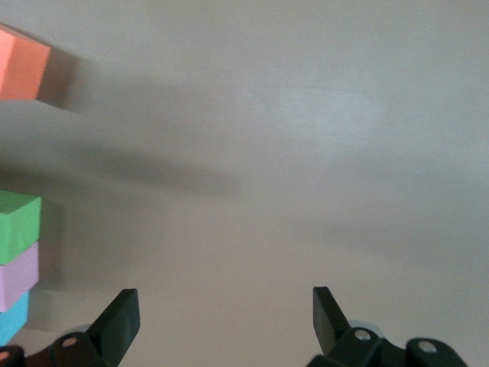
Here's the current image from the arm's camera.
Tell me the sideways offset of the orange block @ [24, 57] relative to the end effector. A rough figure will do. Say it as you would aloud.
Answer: left twenty centimetres
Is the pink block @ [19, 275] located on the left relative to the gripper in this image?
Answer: yes
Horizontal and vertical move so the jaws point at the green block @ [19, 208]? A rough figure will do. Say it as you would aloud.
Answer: left twenty-four centimetres / up two centimetres
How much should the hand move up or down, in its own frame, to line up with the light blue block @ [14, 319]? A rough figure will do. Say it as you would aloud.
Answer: down thirteen centimetres
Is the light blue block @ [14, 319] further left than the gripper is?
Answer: yes
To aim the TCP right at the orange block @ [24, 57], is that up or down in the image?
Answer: up
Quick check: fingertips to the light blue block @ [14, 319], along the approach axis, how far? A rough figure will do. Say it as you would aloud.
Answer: nineteen centimetres
